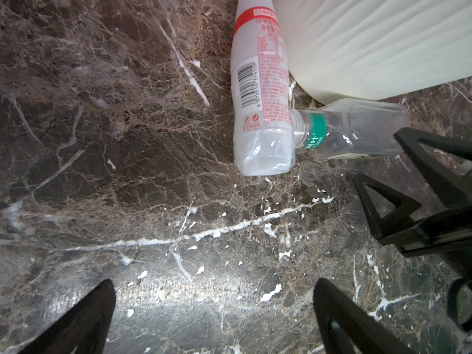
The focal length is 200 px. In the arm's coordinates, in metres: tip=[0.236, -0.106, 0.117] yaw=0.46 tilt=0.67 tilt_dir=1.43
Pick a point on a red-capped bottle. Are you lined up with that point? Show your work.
Red-capped bottle: at (260, 94)
Spot straight below the gripper: (168, 239)
Error right in the image ≈ 0.065 m
Error up in the image ≈ 0.120 m
Image right, in the arm's axes = (cos(yaw), sin(yaw)) = (cos(0.46), sin(0.46)) = (0.896, 0.444)
Image up, in the arm's axes = (-sin(yaw), cos(yaw)) = (-0.444, 0.896)
Move = error right · image right + error up · image up = 0.065 · (0.896, 0.444) + 0.120 · (-0.444, 0.896) = (0.005, 0.136) m
Target = tip + move = (0.236, -0.106) + (0.005, 0.136) = (0.241, 0.030) m
Length of the move = √(0.005² + 0.136²) = 0.136 m
Lined up (within 0.02 m)? 0.136 ≥ 0.02, so no
